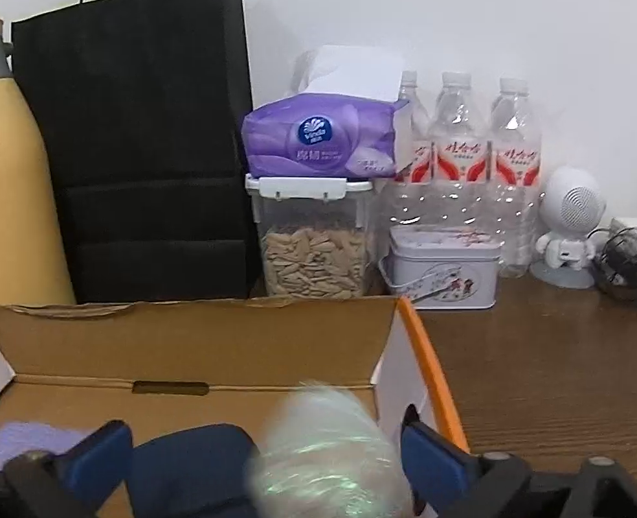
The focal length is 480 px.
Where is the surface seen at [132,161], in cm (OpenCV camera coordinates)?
(-18.0, -9.9, 44.4)

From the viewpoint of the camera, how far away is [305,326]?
309 millimetres

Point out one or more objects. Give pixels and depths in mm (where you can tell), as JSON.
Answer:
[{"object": "pouch", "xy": [27, 440]}, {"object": "tissue pack", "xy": [320, 137], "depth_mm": 398}, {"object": "tin", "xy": [441, 265], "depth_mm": 437}, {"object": "open cardboard box", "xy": [190, 345], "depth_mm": 314}]

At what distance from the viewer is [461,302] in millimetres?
448

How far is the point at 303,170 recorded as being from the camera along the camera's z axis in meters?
0.414

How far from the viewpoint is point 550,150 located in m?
0.522

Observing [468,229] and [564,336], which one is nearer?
[564,336]

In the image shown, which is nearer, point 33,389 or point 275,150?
point 33,389

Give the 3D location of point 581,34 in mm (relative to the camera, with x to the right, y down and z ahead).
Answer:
(320, -277, 473)

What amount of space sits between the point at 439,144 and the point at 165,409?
0.370m

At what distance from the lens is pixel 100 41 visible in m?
0.409

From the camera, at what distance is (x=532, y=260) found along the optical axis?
0.539m

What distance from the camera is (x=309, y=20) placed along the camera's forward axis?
1.614 feet

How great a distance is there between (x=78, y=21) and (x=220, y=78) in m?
0.172

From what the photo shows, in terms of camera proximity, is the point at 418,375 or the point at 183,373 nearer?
the point at 418,375

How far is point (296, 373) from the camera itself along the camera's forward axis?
32.1cm

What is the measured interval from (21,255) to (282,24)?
361mm

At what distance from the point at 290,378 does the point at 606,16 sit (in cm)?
55.8
